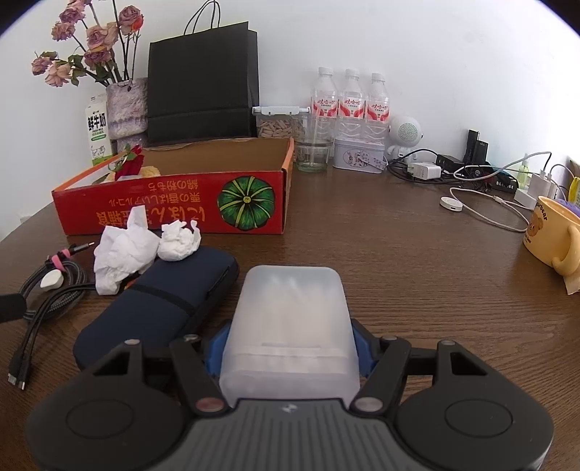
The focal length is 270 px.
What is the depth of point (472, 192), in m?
0.477
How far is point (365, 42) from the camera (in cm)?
46.8
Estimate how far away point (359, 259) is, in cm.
25.5
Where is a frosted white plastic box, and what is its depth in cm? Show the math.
Position in the image: (290, 341)
Opposite edges: (228, 335), (353, 336)
Span in the image = √((353 − 228)² + (336 − 335)²) = 125 px
Actual span ≈ 5.2 cm
Depth = focal length × actual span / span in the image = 270 × 5.2 / 125 = 11.2 cm
